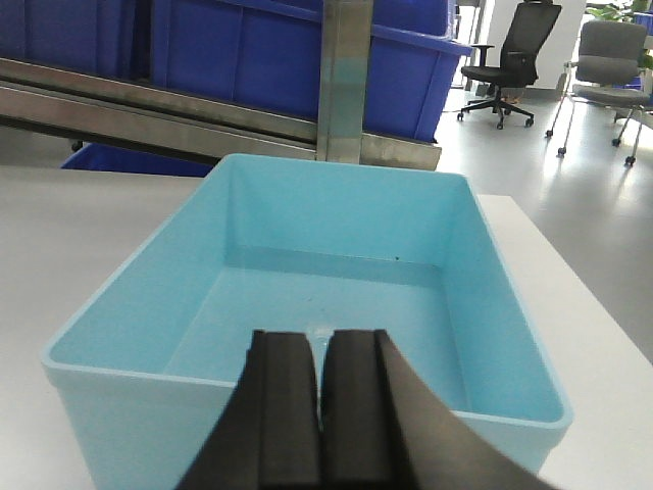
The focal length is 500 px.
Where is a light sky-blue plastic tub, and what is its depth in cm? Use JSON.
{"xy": [282, 244], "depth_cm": 53.8}
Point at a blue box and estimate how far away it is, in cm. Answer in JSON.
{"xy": [241, 51], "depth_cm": 74.5}
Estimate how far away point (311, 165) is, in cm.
50.3
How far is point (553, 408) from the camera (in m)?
0.229
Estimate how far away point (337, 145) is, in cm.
72.2
